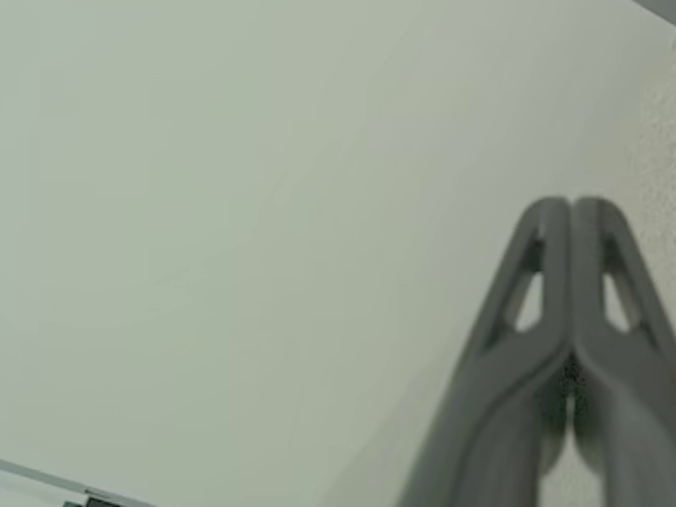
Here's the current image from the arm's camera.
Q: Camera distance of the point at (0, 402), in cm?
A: 119.3 centimeters
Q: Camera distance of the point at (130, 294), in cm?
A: 102.2 centimeters
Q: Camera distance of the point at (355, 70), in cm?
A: 77.3 centimeters
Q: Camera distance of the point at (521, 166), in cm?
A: 80.7 centimeters
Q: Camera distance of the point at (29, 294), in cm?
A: 104.7 centimeters
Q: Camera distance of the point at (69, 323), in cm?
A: 107.0 centimeters
